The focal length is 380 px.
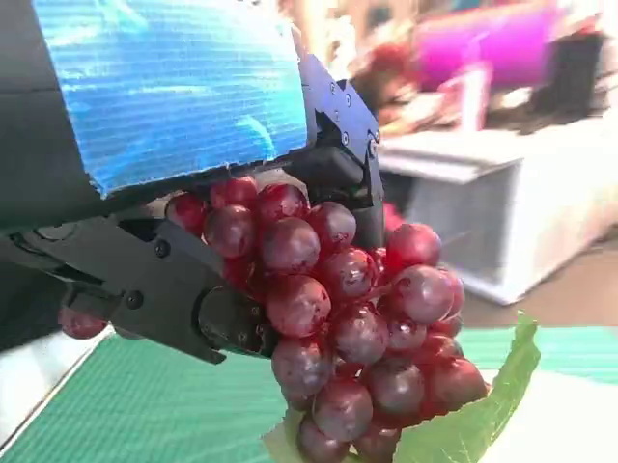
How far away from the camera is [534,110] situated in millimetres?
1698

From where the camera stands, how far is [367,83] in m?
1.824

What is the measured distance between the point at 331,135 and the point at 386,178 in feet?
5.527

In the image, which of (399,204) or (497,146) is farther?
(399,204)

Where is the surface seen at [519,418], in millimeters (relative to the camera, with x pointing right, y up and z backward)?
(162, -142, -288)

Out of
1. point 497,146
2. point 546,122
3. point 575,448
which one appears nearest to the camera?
point 575,448

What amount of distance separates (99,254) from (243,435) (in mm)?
302

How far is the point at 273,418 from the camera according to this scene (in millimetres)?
339

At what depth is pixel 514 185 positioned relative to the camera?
1562 mm

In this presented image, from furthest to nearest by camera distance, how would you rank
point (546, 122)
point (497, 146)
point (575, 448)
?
1. point (546, 122)
2. point (497, 146)
3. point (575, 448)

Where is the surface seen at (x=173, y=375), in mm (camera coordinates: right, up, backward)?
(-142, -149, -397)

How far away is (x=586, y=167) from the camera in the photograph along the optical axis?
1.809 meters

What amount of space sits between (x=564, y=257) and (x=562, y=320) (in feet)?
1.679

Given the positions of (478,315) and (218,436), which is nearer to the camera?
(218,436)

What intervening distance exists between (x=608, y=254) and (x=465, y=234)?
38.07 inches

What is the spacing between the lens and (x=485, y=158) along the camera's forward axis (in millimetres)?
1338

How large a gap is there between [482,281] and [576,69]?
99.0 centimetres

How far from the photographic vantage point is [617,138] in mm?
1806

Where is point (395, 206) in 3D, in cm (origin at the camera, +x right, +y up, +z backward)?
(40.9, 12.6, -177.1)

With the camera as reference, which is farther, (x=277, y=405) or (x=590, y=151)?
(x=590, y=151)

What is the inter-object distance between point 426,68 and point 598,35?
0.663m

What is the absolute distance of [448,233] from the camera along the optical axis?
1940 millimetres

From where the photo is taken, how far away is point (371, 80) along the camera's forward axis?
181.7 cm
